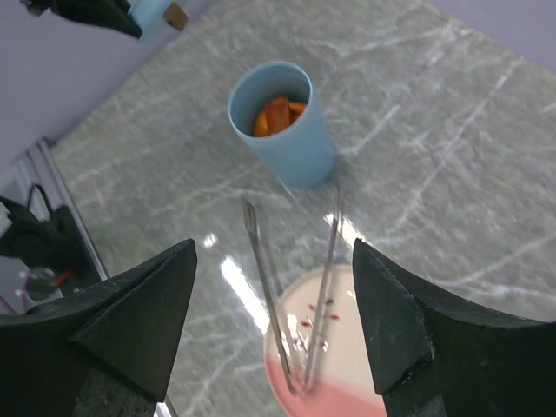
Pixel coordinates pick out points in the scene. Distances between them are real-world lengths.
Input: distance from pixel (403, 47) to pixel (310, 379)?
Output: Straight-line distance, pixel (403, 47) to pixel (310, 379): 0.514 m.
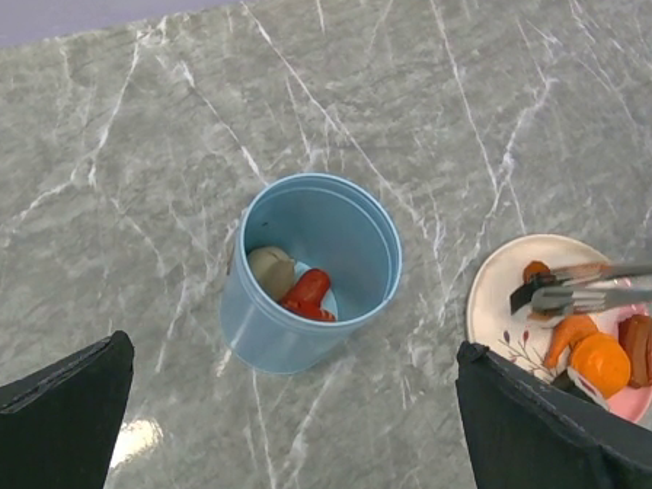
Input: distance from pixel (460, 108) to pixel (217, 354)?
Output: Straight-line distance, pixel (460, 108) to pixel (217, 354): 0.383 m.
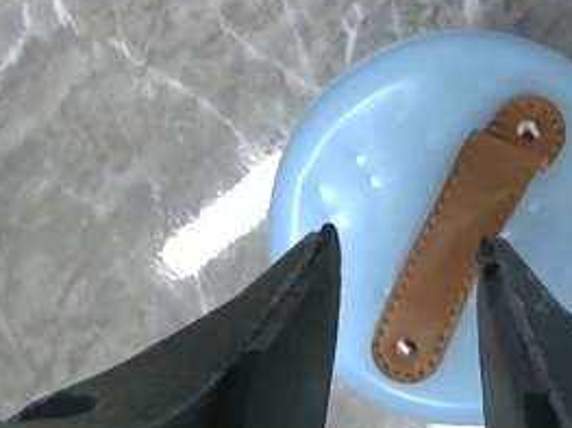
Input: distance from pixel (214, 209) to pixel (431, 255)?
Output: Straight-line distance, pixel (214, 209) to pixel (431, 255): 0.202 m.
